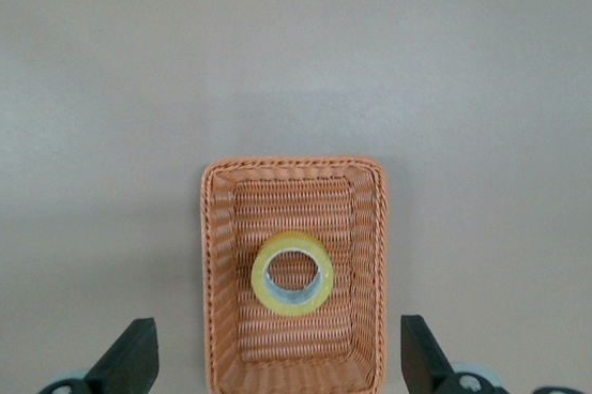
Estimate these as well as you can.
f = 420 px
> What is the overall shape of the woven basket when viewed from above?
The basket is rectangular with rounded corners.
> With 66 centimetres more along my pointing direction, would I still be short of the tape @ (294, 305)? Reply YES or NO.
NO.
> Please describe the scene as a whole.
A brownish-orange woven basket rests on a plain grey surface, and a roll of yellowish tape lies inside it. Two dark gripper fingers are visible at the lower edge of the view, one on each side of the basket.
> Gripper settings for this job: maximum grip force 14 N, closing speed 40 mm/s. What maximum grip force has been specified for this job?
14 N.
